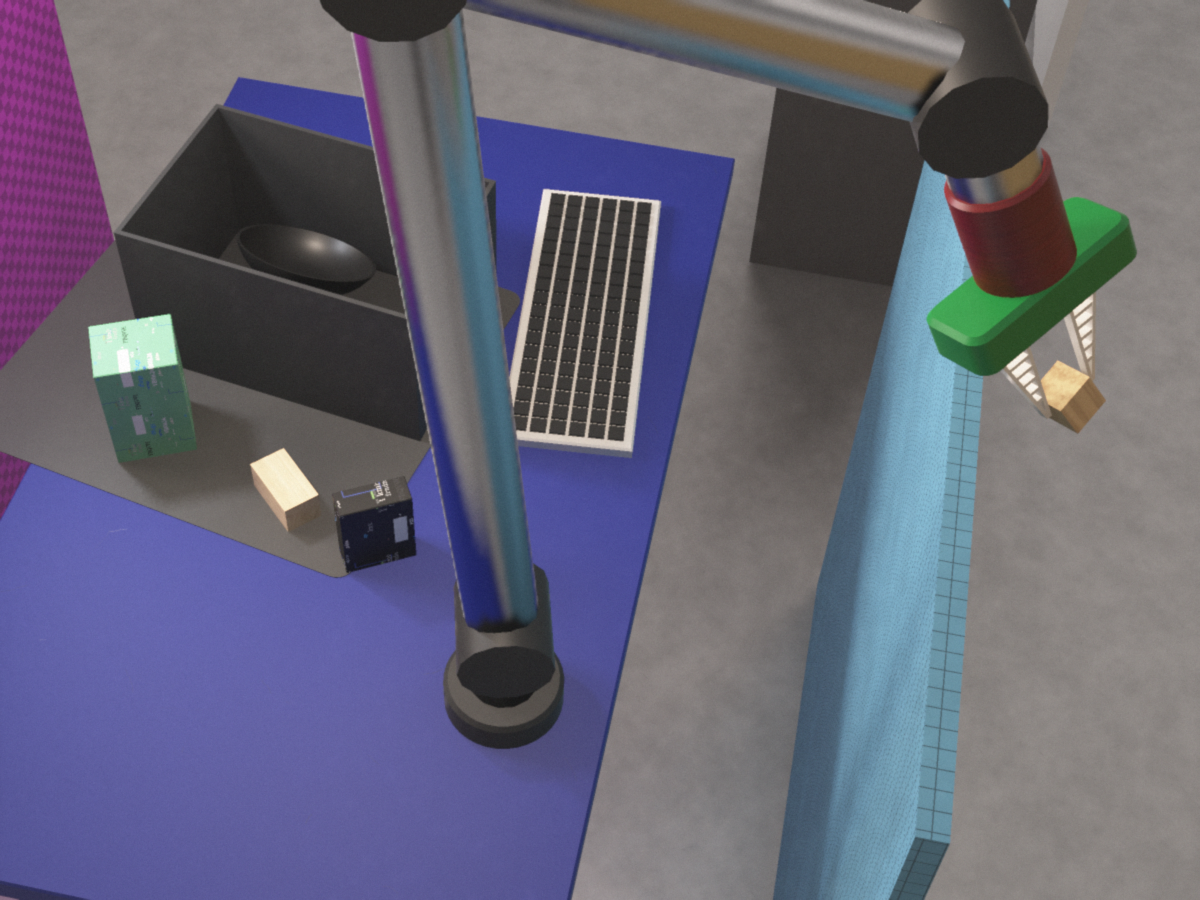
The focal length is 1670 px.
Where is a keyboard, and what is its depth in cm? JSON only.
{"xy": [584, 323], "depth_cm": 170.9}
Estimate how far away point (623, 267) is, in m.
1.758
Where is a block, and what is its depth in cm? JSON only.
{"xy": [286, 490], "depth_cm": 153.3}
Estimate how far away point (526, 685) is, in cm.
134.7
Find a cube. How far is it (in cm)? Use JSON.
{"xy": [1071, 396], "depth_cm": 116.4}
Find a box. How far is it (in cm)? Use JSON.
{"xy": [142, 388], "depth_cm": 151.6}
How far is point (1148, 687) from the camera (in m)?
2.425
